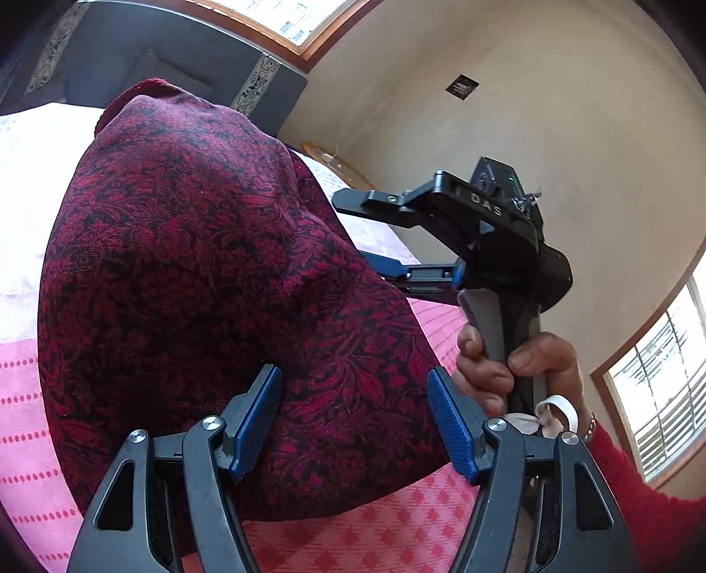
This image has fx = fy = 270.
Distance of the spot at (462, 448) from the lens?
7 centimeters.
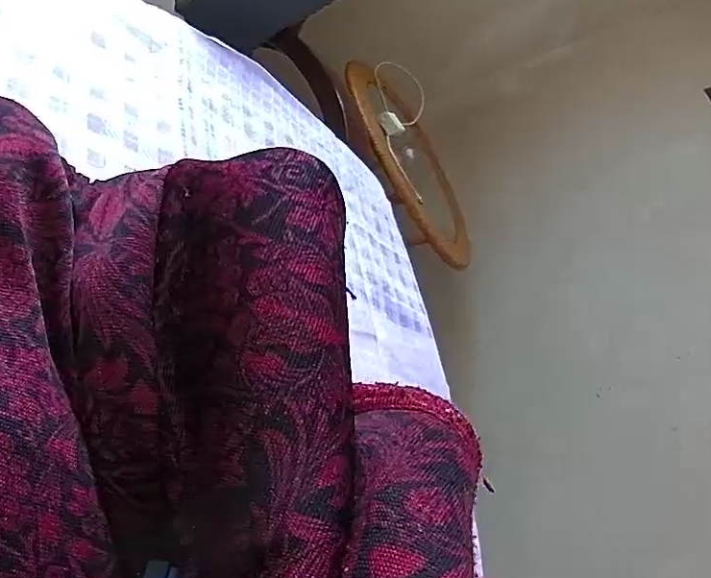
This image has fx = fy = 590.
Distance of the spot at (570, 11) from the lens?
160 centimeters.
